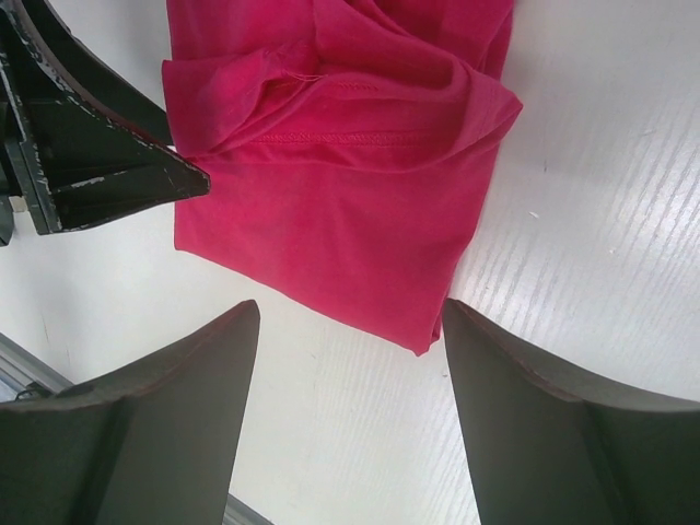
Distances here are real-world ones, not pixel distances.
The segment joining the point at (x=128, y=195) and the point at (x=607, y=269) has a length of 239 millimeters.
The segment joining the point at (x=491, y=421) and the point at (x=563, y=276) has a length of 133 millimeters.
The segment joining the point at (x=381, y=102) and the point at (x=321, y=106) has a length of 32 millimeters.
The z-distance from the camera to the point at (x=172, y=396) is 81 millimeters.
The point at (x=128, y=195) appears at a camera distance of 218 millimeters.
The depth of the point at (x=491, y=421) is 102 millimeters.
The point at (x=321, y=106) is at a depth of 214 millimeters.
